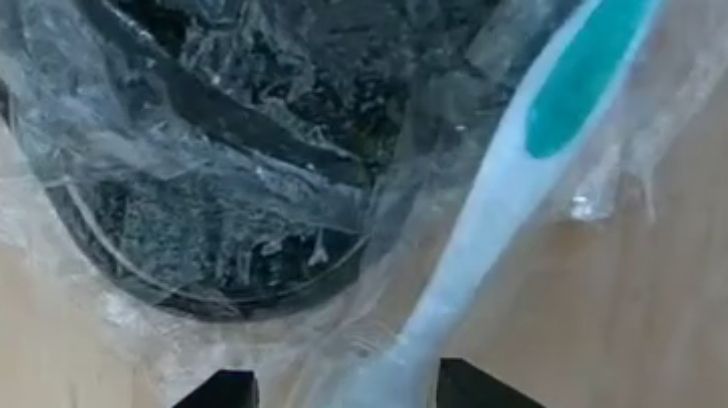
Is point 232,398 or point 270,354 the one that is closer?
point 232,398

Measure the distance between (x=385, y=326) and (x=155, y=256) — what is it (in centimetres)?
4.7

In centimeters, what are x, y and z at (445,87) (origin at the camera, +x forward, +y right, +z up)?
(11.9, 1.4, 2.0)

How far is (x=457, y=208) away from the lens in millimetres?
123

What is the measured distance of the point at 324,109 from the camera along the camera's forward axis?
120 mm

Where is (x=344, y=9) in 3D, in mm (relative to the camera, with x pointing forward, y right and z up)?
(118, -4, 34)

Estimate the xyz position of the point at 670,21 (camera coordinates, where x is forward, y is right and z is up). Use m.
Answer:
(0.118, 0.050, 0.030)

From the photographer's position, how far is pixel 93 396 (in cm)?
13.2

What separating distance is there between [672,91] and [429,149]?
41 millimetres

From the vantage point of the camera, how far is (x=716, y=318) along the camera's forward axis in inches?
4.75

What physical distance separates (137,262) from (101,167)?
2.0 centimetres

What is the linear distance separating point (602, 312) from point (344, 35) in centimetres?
6.8

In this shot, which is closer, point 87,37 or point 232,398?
point 232,398

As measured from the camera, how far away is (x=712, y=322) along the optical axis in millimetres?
121

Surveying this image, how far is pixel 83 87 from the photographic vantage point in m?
0.122

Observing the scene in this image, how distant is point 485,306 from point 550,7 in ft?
0.174

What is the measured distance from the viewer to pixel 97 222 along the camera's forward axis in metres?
0.125

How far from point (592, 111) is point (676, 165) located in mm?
21

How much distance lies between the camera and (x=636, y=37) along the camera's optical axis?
0.109m

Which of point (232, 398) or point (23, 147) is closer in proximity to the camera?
point (232, 398)

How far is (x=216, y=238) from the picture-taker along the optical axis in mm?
124
